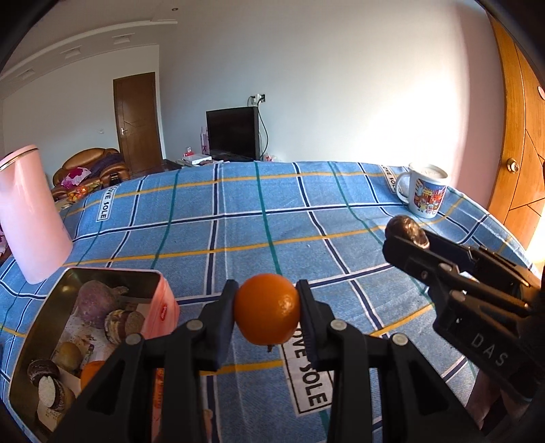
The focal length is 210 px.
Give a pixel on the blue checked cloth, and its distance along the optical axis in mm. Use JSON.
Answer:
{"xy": [259, 225], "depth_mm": 313}

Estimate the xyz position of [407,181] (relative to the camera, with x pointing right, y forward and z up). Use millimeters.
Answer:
(317, 381, 117)

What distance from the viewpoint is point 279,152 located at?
62.69 inches

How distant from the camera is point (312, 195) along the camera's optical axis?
36.7 cm

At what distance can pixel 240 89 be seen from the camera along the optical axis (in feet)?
5.235

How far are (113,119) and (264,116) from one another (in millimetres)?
3292

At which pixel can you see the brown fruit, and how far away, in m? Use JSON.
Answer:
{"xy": [407, 230], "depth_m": 0.116}

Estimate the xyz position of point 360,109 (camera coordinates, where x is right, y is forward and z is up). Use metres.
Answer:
(0.558, 0.987, 0.731)

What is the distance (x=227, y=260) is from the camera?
9.74 inches

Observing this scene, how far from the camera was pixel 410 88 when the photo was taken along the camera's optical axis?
27.71 inches

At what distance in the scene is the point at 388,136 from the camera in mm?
947

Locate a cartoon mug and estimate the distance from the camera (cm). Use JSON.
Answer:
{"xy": [426, 191], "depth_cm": 31.0}

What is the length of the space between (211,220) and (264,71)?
163.7cm

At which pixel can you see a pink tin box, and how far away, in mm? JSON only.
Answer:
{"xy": [164, 307], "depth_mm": 151}

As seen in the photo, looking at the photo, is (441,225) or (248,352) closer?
(248,352)

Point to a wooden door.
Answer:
(518, 143)

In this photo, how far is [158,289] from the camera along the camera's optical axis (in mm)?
147

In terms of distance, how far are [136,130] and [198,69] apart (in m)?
2.116

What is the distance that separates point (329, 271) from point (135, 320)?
208 millimetres

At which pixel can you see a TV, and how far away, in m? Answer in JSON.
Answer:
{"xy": [233, 133], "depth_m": 1.626}

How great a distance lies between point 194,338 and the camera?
0.069 m

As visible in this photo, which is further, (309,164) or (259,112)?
(259,112)

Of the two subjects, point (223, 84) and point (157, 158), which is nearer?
point (223, 84)
